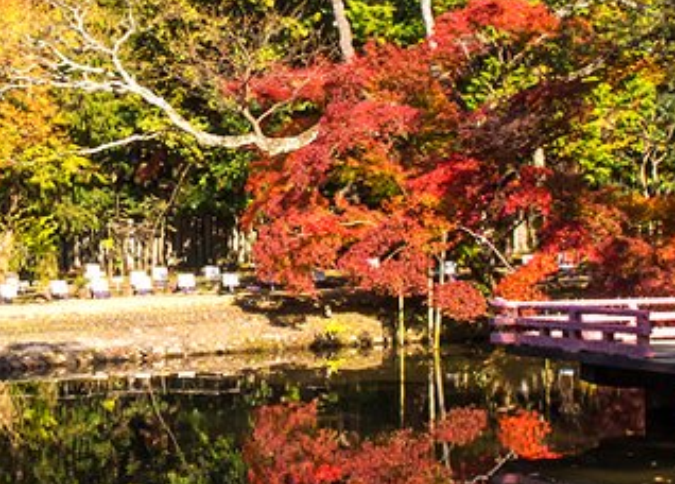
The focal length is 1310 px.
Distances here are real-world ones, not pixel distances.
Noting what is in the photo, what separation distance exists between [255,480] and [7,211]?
57.6 ft

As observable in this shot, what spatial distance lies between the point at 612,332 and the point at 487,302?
595cm

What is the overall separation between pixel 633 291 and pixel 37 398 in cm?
874

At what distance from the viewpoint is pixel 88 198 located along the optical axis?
28.6m

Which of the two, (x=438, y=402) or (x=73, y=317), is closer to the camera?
(x=438, y=402)

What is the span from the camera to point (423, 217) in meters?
21.3

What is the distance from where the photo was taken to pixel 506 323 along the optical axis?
17556 mm

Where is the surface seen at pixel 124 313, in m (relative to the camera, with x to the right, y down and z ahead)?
(-3.95, 1.32, 24.06)

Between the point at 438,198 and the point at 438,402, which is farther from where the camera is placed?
the point at 438,198

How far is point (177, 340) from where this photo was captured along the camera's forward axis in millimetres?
22440

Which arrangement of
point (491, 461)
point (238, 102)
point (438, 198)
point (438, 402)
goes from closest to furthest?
point (491, 461) < point (438, 402) < point (438, 198) < point (238, 102)

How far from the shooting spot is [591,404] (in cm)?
1764

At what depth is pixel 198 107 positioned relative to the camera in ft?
91.0

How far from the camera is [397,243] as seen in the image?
2180 cm

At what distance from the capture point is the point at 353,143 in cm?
2150

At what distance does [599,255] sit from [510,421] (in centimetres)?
512

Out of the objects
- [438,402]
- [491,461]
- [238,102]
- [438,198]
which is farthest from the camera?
[238,102]

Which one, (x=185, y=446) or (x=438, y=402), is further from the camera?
(x=438, y=402)

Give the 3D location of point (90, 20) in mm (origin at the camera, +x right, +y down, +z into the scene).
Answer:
(-4866, -4385, 25410)

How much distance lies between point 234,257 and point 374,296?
6409 millimetres

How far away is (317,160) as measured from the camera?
21784 mm

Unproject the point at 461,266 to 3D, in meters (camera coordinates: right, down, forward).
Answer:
(2.20, 0.43, 24.03)

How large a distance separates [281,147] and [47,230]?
6.91 m
